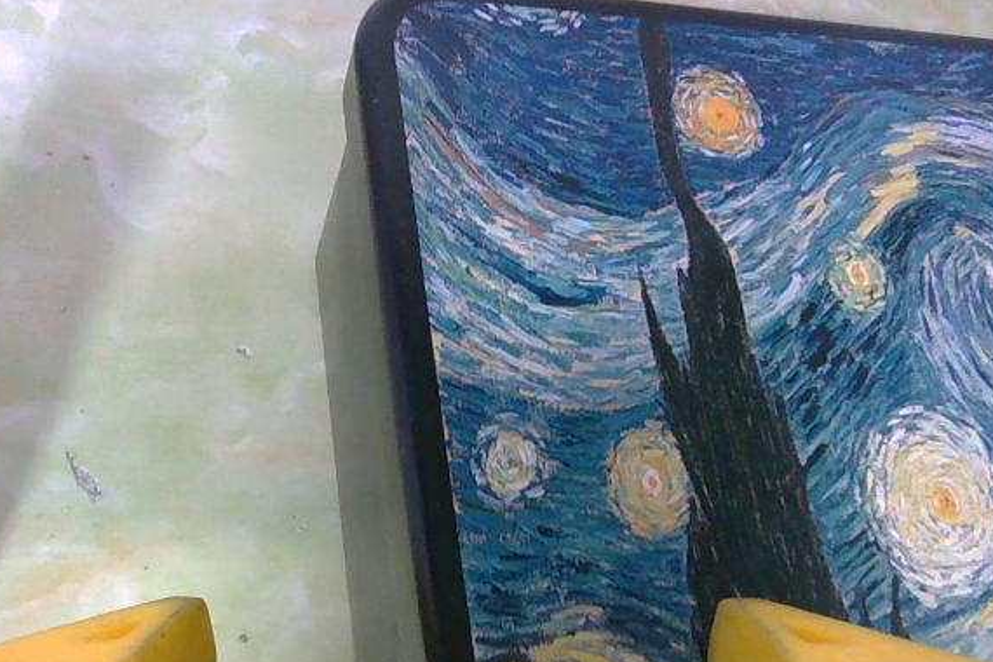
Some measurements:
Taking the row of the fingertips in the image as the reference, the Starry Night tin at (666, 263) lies above it.
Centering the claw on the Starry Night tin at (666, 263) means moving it 31 mm right and 37 mm up.
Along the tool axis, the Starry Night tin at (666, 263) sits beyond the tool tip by 31 mm.
